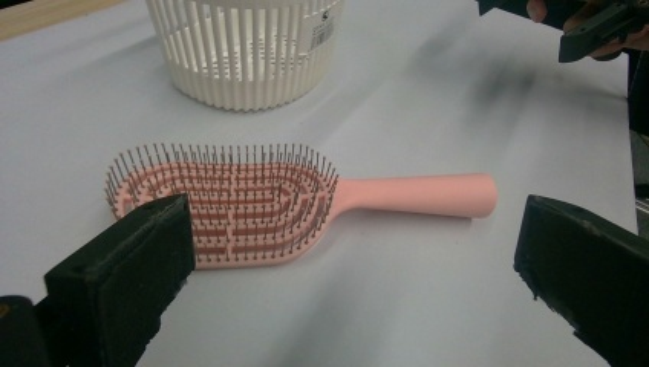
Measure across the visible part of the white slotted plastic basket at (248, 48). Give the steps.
Actual span: about 12.6 cm
Edges: (164, 55), (331, 55)
Span in pixels = 331 - 164 = 167 px
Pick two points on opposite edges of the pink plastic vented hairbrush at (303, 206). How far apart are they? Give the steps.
Actual span: about 22.3 cm
Edges: (110, 206), (493, 206)
Span in pixels = 493 - 110 = 383 px
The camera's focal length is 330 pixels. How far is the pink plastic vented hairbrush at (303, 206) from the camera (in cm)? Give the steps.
Distance = focal length * actual span / span in pixels = 330 * 22.3 / 383 = 19.2 cm
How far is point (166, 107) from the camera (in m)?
0.254
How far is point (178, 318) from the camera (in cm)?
16.1
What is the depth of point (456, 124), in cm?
29.3
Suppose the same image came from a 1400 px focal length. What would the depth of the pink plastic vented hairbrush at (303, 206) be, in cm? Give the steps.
Distance = focal length * actual span / span in pixels = 1400 * 22.3 / 383 = 81.5 cm
